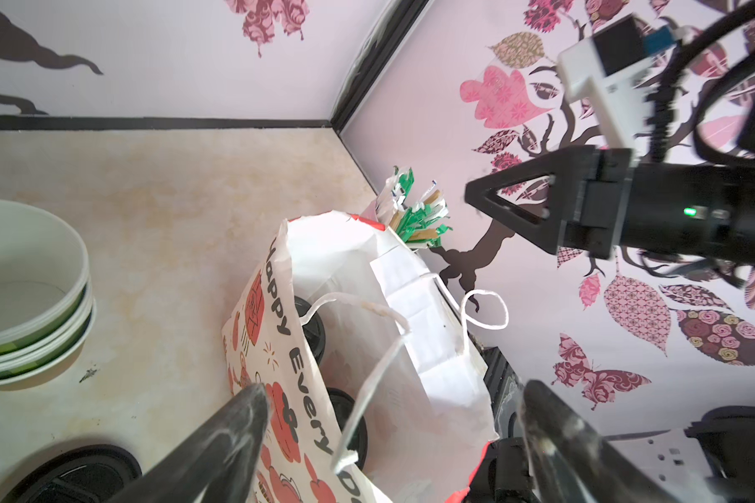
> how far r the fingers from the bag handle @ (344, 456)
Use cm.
Approximately 8.6cm.
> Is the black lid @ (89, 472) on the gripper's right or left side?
Left.
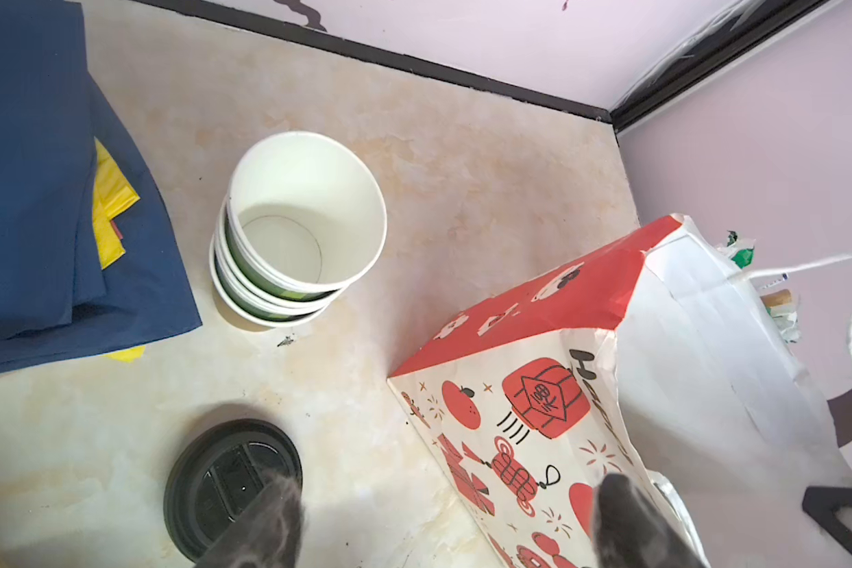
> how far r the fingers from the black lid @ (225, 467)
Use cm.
Approximately 28.2cm.
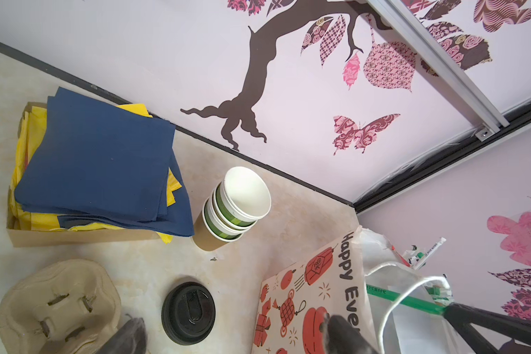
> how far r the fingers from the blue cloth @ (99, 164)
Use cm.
Approximately 38.8cm.
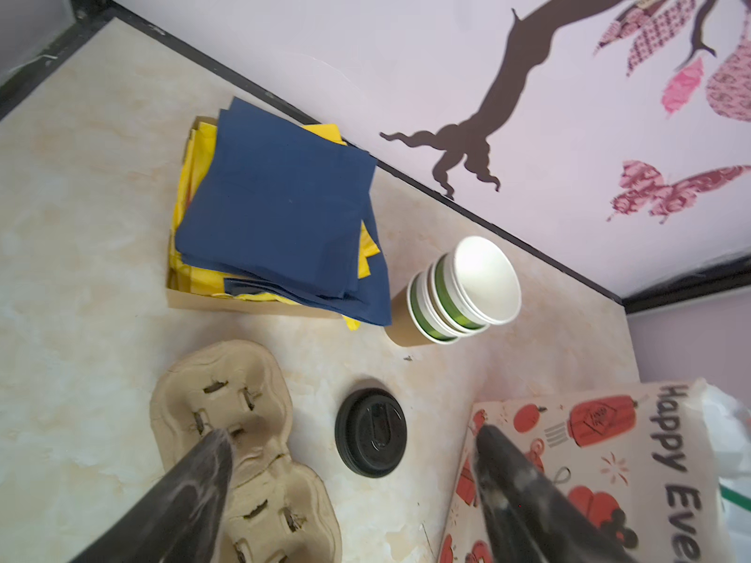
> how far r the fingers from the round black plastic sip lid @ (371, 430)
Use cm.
Approximately 28.8cm.
